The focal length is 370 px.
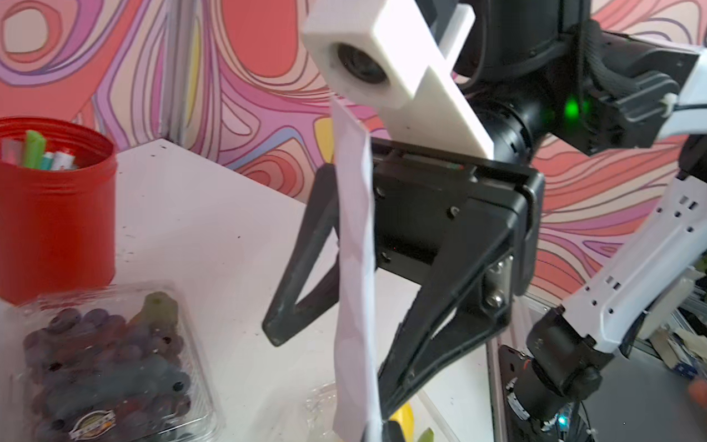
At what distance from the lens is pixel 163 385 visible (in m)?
0.312

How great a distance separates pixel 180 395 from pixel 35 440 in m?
0.090

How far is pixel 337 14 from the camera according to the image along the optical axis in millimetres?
124

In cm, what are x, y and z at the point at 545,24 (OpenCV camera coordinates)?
(10.2, -9.7, 19.4)

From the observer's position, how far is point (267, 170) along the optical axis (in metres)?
0.838

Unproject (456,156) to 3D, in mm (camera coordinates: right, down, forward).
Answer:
(50, -29, 177)

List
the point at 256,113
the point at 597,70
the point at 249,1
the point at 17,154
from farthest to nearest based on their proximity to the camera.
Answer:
the point at 256,113, the point at 249,1, the point at 17,154, the point at 597,70

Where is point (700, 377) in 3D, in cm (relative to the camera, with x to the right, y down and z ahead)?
(64.6, 27.2, 63.9)

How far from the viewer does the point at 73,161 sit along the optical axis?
437mm

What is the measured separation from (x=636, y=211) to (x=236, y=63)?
0.804m

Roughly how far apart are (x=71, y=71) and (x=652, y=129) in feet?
2.427

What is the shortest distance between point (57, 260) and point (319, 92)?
1.629 ft

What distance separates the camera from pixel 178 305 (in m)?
0.393

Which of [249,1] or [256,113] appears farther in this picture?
[256,113]

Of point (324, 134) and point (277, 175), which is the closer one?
point (324, 134)

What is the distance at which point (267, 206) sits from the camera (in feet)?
2.354

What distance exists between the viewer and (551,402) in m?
0.448

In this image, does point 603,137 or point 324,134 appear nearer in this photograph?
point 603,137

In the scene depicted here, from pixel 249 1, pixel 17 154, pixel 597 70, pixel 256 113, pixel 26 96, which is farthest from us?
pixel 256 113

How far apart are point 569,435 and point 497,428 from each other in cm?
10.2

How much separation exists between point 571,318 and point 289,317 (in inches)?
15.70

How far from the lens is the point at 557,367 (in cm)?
42.7

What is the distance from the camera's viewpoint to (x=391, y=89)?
131 mm
